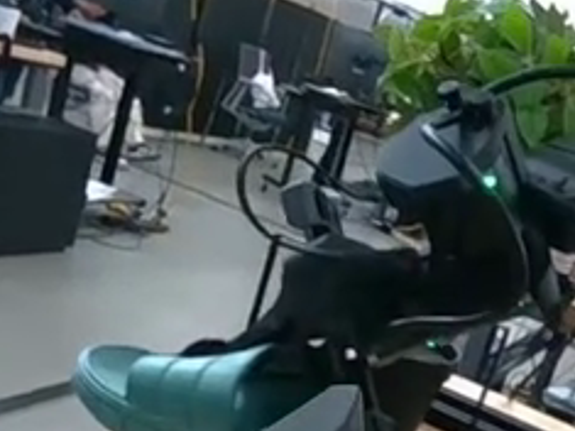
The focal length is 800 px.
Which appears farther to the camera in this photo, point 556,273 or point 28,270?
point 28,270

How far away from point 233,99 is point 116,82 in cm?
89.0

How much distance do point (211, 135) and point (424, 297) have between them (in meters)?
5.45

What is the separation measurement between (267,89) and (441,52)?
16.525 ft

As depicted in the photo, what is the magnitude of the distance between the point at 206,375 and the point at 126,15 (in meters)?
4.88

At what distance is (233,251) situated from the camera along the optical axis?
533.8 cm

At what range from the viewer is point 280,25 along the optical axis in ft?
18.64

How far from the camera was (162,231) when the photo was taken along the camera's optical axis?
5.31 meters

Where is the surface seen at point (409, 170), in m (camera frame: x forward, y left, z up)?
(0.412, -0.064, 0.023)

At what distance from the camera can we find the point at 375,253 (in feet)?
1.45

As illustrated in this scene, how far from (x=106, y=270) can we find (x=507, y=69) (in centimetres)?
383.9

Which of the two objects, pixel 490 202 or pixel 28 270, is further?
pixel 28 270

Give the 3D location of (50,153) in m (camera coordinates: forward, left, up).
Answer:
(4.042, 1.058, 0.274)

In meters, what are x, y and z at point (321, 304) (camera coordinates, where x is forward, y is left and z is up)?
(0.440, -0.020, -0.049)

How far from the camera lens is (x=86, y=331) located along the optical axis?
3439 millimetres

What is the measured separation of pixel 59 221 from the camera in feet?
13.81

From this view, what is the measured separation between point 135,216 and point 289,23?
66.29 inches

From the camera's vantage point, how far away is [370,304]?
433 millimetres

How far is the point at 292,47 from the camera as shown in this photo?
5673 millimetres

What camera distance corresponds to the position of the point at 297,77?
5.67 metres
